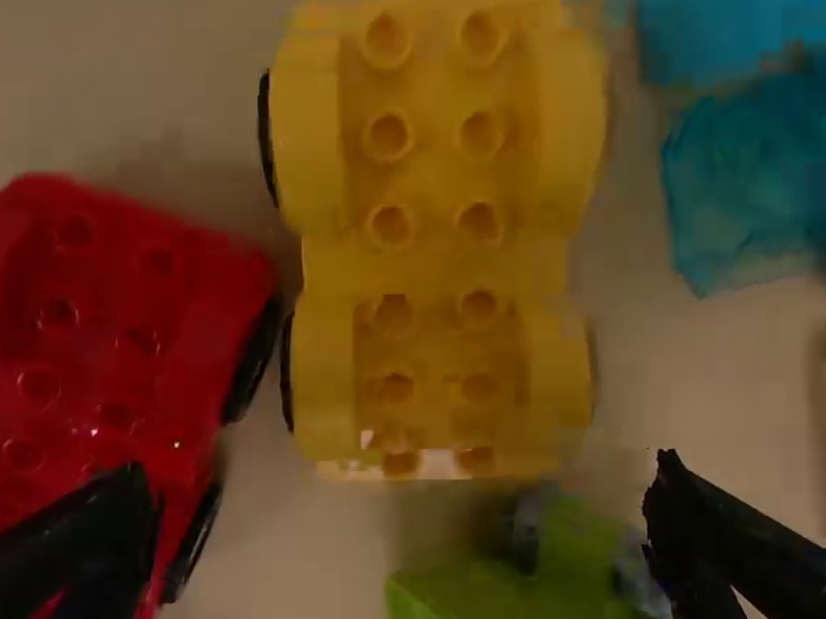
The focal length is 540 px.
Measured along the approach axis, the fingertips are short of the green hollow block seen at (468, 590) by 0.5 inches.
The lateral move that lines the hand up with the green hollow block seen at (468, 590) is 0.6 inches right.
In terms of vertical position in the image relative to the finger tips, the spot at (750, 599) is further down.
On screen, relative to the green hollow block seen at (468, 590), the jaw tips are higher.
